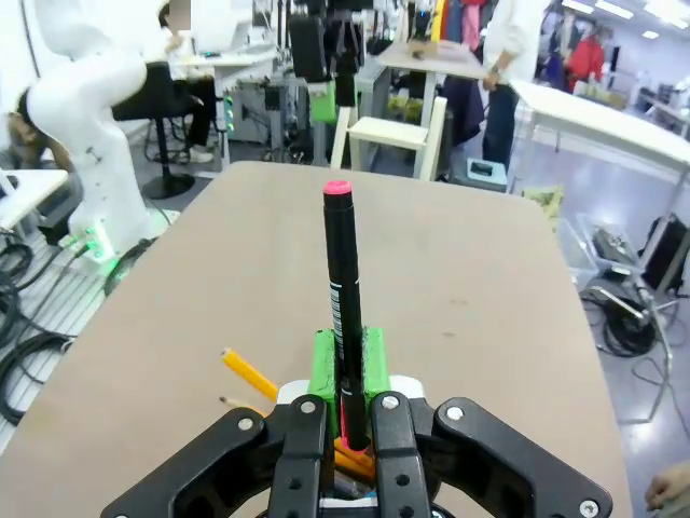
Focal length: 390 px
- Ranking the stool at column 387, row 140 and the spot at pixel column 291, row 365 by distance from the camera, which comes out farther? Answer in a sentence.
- The farther one is the stool at column 387, row 140.
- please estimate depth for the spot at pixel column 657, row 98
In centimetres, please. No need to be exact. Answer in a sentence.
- It's about 384 cm away.
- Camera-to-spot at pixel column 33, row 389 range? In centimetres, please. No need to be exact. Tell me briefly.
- Roughly 44 cm from the viewpoint.
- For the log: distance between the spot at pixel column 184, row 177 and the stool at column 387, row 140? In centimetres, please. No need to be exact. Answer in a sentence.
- They're about 158 cm apart.
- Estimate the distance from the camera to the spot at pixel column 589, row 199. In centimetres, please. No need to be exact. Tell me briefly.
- Maybe 265 cm.
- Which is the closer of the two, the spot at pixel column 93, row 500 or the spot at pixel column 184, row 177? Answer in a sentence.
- The spot at pixel column 93, row 500 is nearer the lens.
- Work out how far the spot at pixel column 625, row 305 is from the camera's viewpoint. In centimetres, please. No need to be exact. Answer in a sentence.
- It's roughly 152 cm from the lens.
